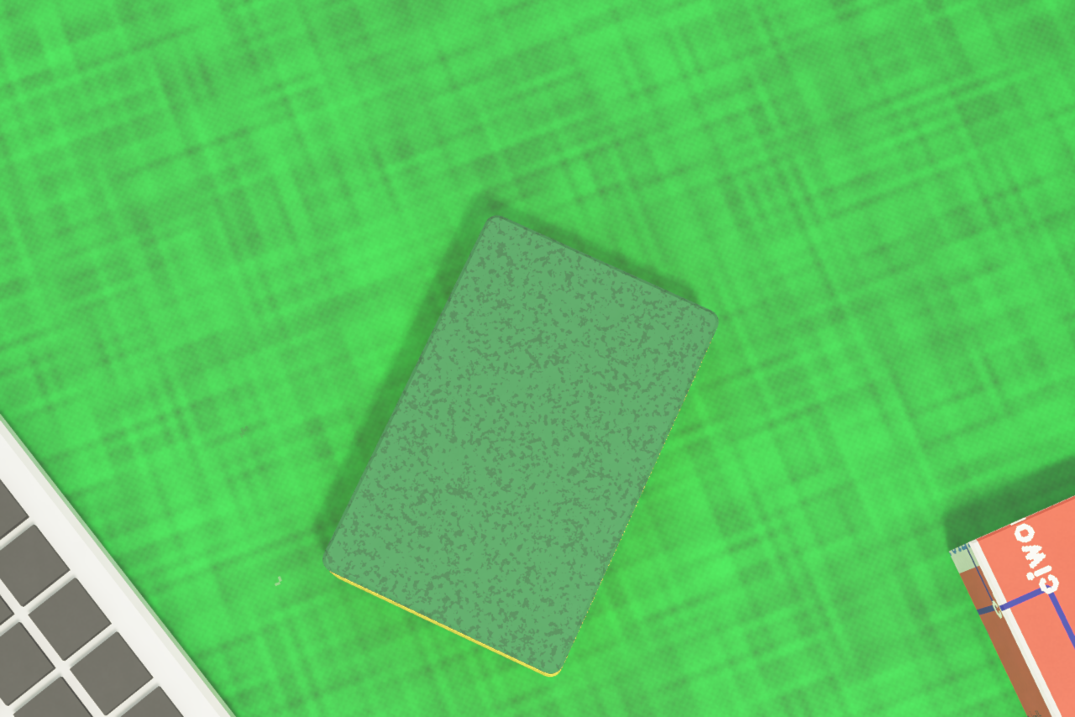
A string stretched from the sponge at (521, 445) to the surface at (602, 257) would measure 7.0 cm.
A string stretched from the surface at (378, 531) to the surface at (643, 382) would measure 8.3 cm.
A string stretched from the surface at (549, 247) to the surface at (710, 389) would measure 6.5 cm.
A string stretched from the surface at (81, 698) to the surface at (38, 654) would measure 1.7 cm.
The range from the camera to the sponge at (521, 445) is 50.9 cm.
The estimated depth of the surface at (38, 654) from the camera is 50.8 cm.
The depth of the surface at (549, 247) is 52.1 cm.
